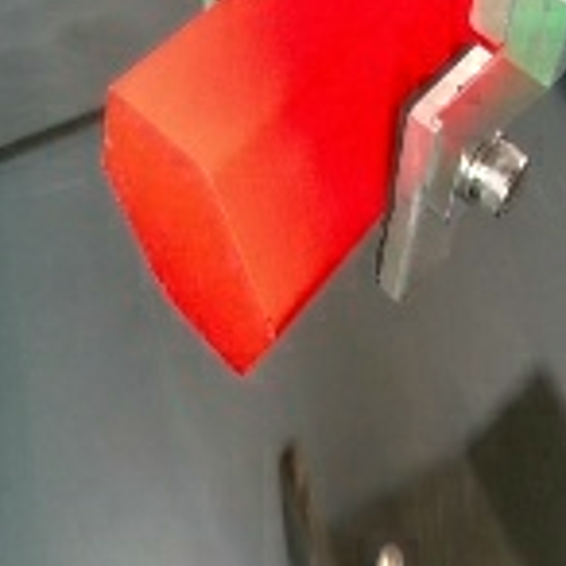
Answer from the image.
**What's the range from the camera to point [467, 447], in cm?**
~23.9 centimetres.

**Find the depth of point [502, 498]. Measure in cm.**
~22.7 centimetres.

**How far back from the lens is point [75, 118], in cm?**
~33.5 centimetres.

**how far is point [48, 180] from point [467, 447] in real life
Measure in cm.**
~23.3 centimetres.

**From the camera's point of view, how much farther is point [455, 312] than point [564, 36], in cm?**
~18.2 centimetres.

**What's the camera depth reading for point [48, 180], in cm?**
~32.3 centimetres.

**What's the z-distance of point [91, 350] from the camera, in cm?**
~27.6 centimetres.

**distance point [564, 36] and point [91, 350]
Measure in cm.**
~23.0 centimetres.

